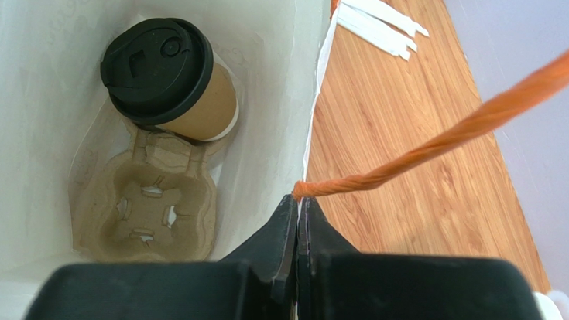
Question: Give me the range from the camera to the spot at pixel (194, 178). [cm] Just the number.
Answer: 32.1

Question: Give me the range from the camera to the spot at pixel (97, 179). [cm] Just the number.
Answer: 29.2

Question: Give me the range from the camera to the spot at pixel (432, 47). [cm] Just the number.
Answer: 54.7

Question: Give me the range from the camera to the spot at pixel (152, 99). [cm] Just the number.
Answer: 23.8

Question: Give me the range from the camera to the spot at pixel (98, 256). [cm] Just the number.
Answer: 28.0

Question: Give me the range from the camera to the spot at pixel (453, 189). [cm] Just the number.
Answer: 51.4

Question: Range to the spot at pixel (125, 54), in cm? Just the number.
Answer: 24.9

